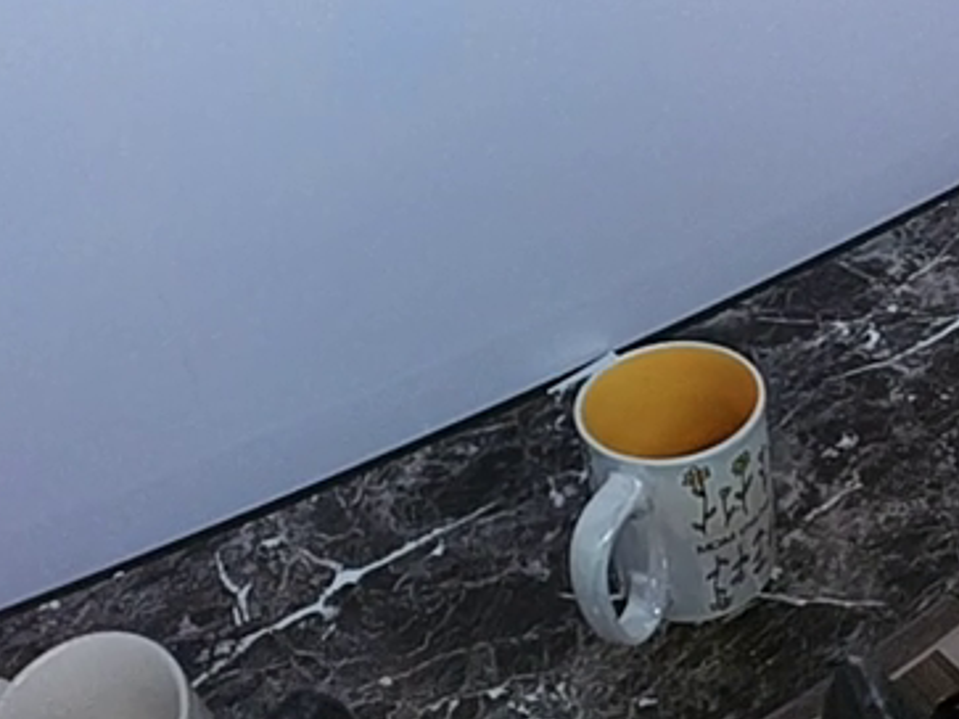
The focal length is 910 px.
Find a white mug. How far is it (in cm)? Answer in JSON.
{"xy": [672, 421], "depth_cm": 44.4}
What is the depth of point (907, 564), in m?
0.432
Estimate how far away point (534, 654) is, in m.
0.431
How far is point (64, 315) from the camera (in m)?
0.483
